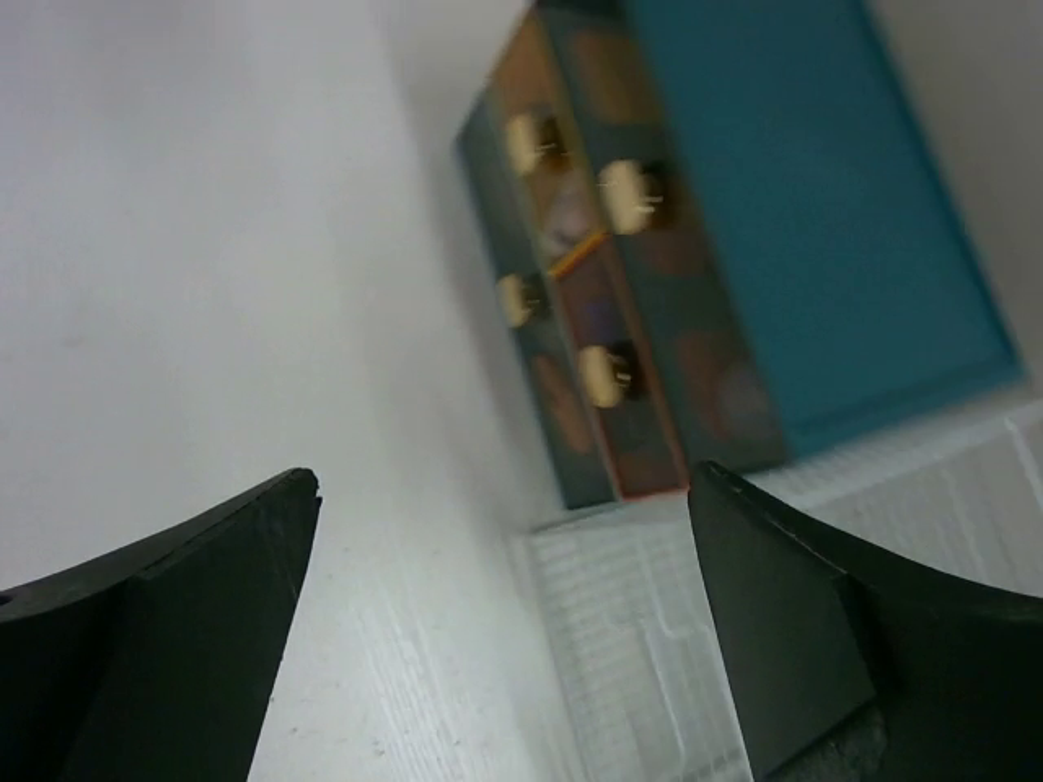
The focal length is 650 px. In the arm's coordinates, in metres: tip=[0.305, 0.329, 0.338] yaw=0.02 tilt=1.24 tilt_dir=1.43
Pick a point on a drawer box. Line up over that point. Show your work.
Drawer box: at (719, 178)
Where the gripper would land: (308, 568)
Offset right in the image ≈ 0.152 m
Offset up in the image ≈ 0.182 m
Image right, in the arm's axes = (cos(yaw), sin(yaw)) = (cos(0.02), sin(0.02)) = (1.000, 0.020)
Image up, in the arm's axes = (-sin(yaw), cos(yaw)) = (-0.020, 1.000)
Move = offset right · image right + offset up · image up = 0.152 · (1.000, 0.020) + 0.182 · (-0.020, 1.000) = (0.148, 0.185) m
Target = tip + move = (0.305, 0.329) + (0.148, 0.185) = (0.453, 0.514) m
Length of the move = √(0.148² + 0.185²) = 0.237 m
Lined up to begin with (within 0.02 m)? 0.237 ≥ 0.02, so no
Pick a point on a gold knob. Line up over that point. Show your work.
Gold knob: at (631, 188)
Where the gripper would land: (308, 568)
Offset right in the image ≈ 0.117 m
Offset up in the image ≈ 0.184 m
Image right, in the arm's axes = (cos(yaw), sin(yaw)) = (cos(0.02), sin(0.02)) = (1.000, 0.020)
Image up, in the arm's axes = (-sin(yaw), cos(yaw)) = (-0.020, 1.000)
Move = offset right · image right + offset up · image up = 0.117 · (1.000, 0.020) + 0.184 · (-0.020, 1.000) = (0.113, 0.186) m
Target = tip + move = (0.305, 0.329) + (0.113, 0.186) = (0.418, 0.515) m
Length of the move = √(0.113² + 0.186²) = 0.218 m
Lined up to begin with (within 0.02 m)? 0.218 ≥ 0.02, so no
